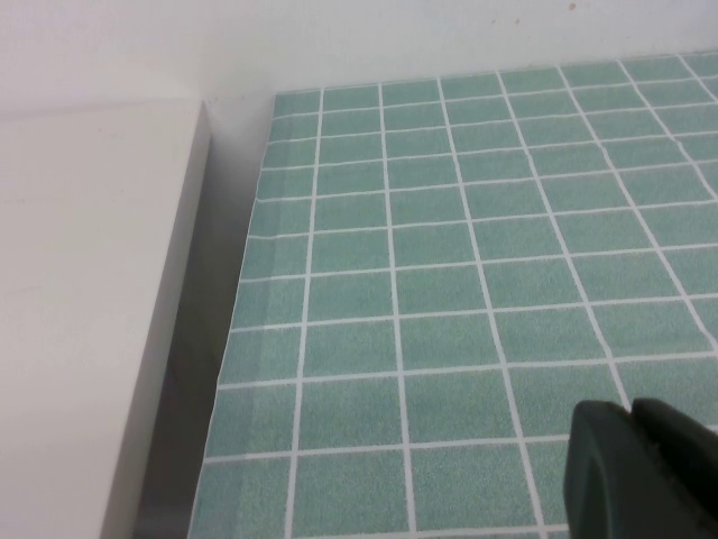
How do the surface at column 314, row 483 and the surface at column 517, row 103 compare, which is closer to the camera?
the surface at column 314, row 483
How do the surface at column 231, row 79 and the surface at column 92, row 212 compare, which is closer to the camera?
the surface at column 92, row 212
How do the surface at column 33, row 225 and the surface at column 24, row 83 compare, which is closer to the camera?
the surface at column 33, row 225
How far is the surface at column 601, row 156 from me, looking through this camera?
about 0.470 m
